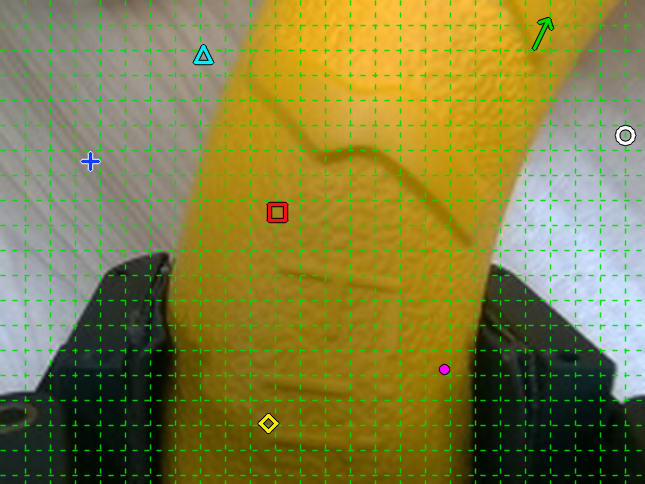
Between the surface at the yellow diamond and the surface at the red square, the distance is 23 mm.
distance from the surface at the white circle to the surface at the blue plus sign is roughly 124 mm
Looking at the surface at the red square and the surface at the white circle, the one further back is the surface at the white circle.
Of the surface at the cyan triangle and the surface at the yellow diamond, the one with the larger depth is the surface at the cyan triangle.
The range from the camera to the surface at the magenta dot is 75 mm.
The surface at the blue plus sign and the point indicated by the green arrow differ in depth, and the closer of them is the point indicated by the green arrow.
